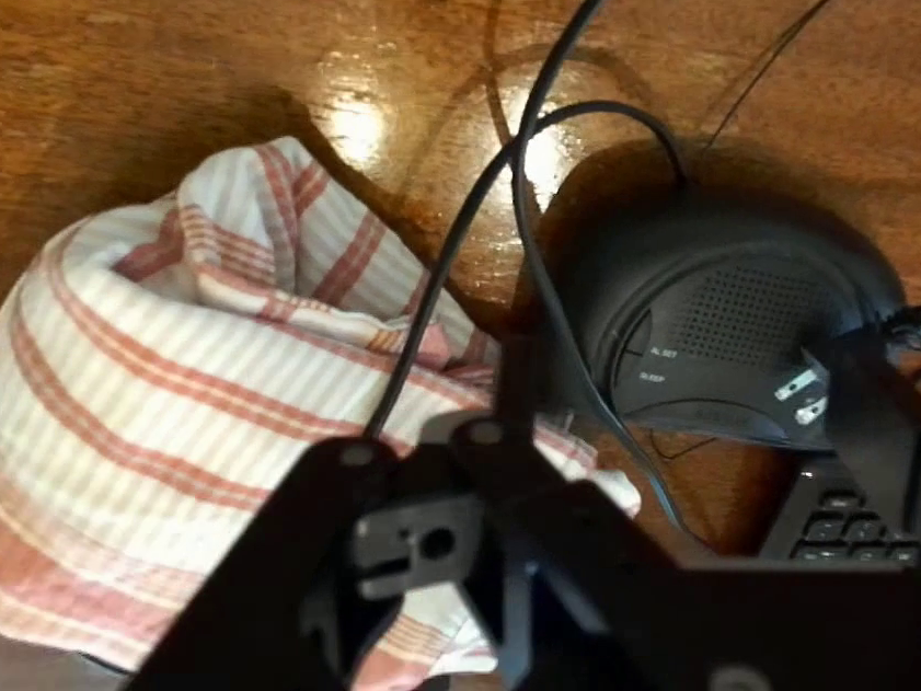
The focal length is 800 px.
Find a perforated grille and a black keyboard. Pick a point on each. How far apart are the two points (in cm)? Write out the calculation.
Perforated grille: at (759, 309), depth ≈ 27.1 cm
Black keyboard: at (827, 530), depth ≈ 36.1 cm
Offset across the image ≈ 11.5 cm
Depth offset = 36.1 − 27.1 = 9.0 cm
Total distance = √(offset across the image² + depth offset²) = √(11.5² + 9.0²) = 14.6 cm
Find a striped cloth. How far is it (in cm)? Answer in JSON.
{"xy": [190, 344], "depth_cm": 22.0}
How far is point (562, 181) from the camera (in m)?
0.292
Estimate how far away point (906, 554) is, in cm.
37.3
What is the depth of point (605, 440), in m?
0.348
